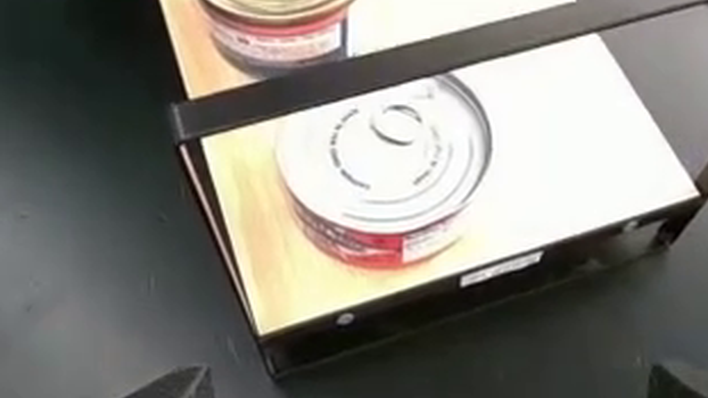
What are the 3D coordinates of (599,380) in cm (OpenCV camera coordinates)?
(11.2, 8.3, 32.8)

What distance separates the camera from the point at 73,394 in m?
0.333

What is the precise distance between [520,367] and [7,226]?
26.5cm

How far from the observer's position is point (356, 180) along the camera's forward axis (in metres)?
0.301

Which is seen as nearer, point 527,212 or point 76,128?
point 527,212

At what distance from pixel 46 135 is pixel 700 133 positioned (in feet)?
1.162

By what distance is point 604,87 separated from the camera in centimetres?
36.3

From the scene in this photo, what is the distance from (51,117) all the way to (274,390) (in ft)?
0.674

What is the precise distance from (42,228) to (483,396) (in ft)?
0.773

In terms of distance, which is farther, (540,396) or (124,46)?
(124,46)

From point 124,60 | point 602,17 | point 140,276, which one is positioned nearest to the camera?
point 602,17

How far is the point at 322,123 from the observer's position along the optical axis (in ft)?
1.038

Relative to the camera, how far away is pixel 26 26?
45.7 cm

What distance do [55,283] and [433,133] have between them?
0.198 m

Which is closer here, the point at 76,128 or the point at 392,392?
the point at 392,392

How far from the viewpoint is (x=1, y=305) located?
35.7cm

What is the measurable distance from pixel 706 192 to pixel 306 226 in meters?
0.179

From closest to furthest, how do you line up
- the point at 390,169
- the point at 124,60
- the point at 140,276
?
1. the point at 390,169
2. the point at 140,276
3. the point at 124,60

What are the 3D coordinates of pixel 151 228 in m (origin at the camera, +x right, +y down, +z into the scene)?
(-0.103, 0.016, 0.379)

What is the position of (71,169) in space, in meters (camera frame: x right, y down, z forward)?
(-0.150, -0.015, 0.399)

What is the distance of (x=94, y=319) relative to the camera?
35.2cm

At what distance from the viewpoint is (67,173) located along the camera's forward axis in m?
0.398

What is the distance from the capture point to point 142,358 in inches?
13.45
